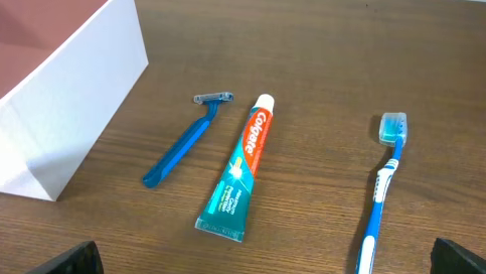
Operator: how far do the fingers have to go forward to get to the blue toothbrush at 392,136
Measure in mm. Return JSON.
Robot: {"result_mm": 205}
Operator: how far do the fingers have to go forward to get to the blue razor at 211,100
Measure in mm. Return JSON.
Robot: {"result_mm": 249}
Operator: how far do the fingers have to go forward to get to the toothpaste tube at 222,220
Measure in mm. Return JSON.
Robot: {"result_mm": 119}
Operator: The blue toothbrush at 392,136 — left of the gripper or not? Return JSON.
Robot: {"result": false}
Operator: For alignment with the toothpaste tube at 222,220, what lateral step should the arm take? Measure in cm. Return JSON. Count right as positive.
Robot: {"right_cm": -2.7}
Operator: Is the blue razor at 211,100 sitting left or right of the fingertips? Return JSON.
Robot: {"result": "left"}
